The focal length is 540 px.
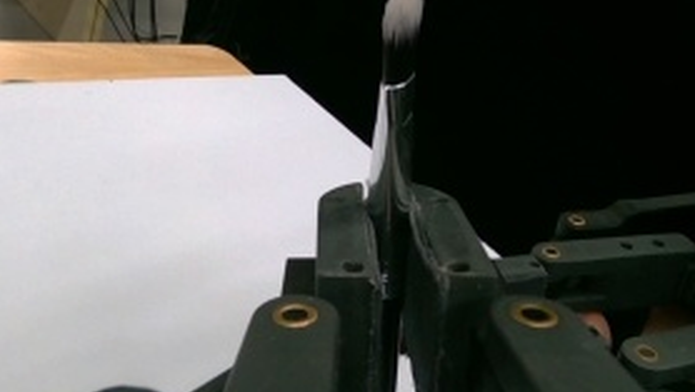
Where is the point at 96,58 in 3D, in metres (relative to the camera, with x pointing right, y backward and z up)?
(-0.226, -0.479, 0.124)

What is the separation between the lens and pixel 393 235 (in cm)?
9.3

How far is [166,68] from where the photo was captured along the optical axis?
0.521 m

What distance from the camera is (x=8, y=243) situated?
0.870ft

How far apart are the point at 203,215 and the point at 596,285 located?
0.808 ft

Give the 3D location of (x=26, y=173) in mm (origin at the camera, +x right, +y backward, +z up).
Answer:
(-187, -308, 13)

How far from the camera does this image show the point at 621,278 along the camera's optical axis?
0.540 ft

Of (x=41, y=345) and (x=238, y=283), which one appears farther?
(x=238, y=283)

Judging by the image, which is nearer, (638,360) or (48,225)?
(638,360)

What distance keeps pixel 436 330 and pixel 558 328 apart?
0.059ft

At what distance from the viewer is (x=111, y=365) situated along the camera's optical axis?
0.239 metres

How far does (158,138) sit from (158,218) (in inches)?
3.47

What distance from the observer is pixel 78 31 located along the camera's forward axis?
1560 millimetres

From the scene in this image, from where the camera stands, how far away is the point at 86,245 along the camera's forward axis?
11.25 inches

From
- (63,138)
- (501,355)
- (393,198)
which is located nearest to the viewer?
(501,355)

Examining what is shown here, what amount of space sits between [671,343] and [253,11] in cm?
143.7

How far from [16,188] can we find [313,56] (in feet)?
3.805

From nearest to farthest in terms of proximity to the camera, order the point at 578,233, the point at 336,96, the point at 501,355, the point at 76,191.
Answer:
the point at 501,355 → the point at 578,233 → the point at 76,191 → the point at 336,96

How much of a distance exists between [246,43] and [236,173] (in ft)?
3.856

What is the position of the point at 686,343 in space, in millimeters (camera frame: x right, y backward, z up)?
(75, -122, -33)

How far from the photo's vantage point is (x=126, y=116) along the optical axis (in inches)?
15.58

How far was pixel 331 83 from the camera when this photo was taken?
1.372 m

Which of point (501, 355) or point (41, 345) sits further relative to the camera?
point (41, 345)
